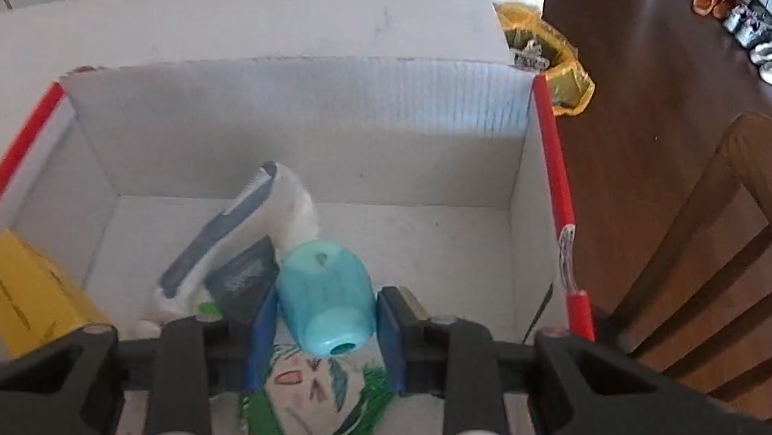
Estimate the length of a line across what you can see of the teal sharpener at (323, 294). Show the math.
True size ≈ 3.4 cm
Opposite edges: (306, 242), (343, 353)
Size in pixels = √((343 - 306)² + (353 - 242)²) = 117 px
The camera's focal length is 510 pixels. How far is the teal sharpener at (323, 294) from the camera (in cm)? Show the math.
Distance from the camera = focal length × true size / size in pixels = 510 × 3.4 / 117 = 14.8 cm
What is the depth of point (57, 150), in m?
0.279
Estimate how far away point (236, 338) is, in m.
0.101
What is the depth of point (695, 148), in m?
1.292
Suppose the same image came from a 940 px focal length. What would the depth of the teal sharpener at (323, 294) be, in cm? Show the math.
Distance from the camera = focal length × true size / size in pixels = 940 × 3.4 / 117 = 27.3 cm
